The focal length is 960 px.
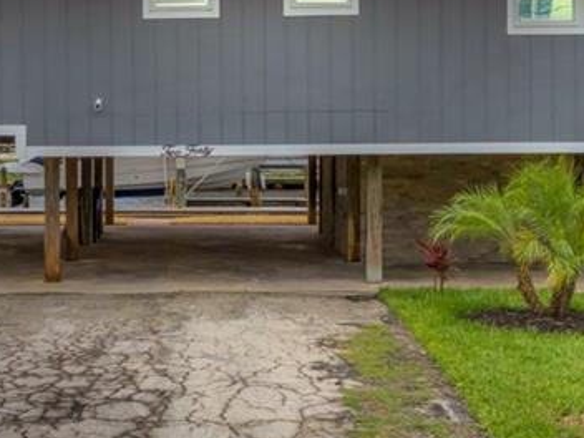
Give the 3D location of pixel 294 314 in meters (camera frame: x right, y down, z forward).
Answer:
(0.01, 1.09, 11.37)

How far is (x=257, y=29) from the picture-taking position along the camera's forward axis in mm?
12857

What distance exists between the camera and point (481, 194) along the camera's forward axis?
11454mm

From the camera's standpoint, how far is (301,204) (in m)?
25.9

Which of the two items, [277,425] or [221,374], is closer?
[277,425]

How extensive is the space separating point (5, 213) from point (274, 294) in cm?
1260

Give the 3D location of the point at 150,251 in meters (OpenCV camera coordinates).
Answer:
(-2.46, 0.55, 16.57)

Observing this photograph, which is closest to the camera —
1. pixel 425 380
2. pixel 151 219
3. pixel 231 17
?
pixel 425 380

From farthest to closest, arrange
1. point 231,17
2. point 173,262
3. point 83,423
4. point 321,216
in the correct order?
1. point 321,216
2. point 173,262
3. point 231,17
4. point 83,423

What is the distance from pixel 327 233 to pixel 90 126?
19.5 feet

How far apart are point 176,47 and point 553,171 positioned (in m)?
5.21

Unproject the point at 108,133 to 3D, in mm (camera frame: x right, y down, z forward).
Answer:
(-2488, -1158, 12818)

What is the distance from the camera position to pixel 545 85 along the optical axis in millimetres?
13274

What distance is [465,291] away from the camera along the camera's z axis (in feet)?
41.2

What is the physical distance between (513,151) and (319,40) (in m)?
3.04

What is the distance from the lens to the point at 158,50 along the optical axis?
1279 centimetres

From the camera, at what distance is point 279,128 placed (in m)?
13.0

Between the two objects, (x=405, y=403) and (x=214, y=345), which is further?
(x=214, y=345)

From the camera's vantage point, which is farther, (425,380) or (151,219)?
(151,219)

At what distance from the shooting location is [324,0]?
509 inches

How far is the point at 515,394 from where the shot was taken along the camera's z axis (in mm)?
7864

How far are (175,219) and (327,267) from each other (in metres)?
7.83

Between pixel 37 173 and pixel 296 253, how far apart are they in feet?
51.8
